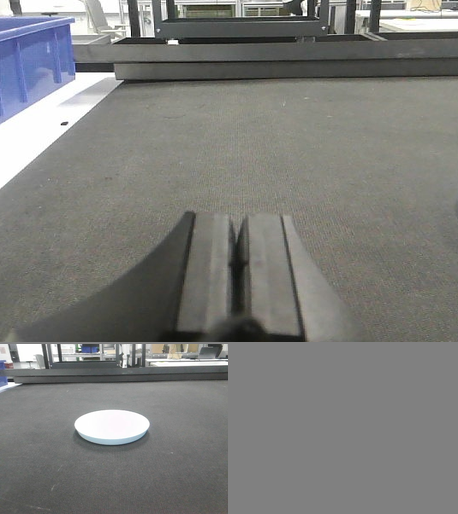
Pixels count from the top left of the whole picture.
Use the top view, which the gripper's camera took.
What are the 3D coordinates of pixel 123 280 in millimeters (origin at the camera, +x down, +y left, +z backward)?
(23, 22, -90)

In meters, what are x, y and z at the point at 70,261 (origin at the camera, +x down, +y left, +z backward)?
(0.074, 0.130, -0.354)

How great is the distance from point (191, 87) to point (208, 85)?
0.122 feet

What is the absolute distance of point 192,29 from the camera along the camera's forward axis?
1.607 metres

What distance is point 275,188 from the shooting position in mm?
467

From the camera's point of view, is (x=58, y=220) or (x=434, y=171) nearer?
(x=58, y=220)

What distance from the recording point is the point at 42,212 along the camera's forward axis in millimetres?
433

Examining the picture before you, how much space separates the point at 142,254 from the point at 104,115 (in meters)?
0.452

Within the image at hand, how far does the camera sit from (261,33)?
162.9 centimetres

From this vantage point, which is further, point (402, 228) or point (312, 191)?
point (312, 191)

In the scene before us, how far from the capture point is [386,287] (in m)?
0.315

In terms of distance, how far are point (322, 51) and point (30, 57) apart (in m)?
0.633

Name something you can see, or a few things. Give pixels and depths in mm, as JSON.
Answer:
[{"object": "blue plastic bin", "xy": [11, 63], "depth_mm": 831}]

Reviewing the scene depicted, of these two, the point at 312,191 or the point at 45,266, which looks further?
the point at 312,191

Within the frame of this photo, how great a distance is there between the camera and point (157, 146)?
23.61 inches

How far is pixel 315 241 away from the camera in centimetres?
37.1

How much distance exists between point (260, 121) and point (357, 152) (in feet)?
0.604

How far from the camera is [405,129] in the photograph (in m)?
0.642
